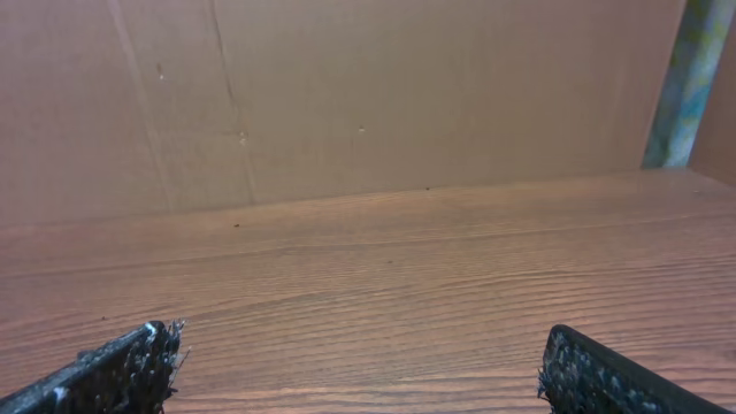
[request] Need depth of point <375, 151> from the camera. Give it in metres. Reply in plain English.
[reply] The distance from the camera to point <375, 151> is 0.618 m.
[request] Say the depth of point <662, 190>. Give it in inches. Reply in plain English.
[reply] Point <662, 190> appears at a camera distance of 22.2 in.
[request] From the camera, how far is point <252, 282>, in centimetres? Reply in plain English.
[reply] The camera sees point <252, 282> at a depth of 44.1 cm.
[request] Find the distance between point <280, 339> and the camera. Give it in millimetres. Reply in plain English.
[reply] From the lens, point <280, 339> is about 352 mm away.
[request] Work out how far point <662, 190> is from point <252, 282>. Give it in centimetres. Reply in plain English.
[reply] Going straight from point <662, 190> to point <252, 282> covers 61.1 cm.
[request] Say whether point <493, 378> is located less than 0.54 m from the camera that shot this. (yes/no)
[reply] yes
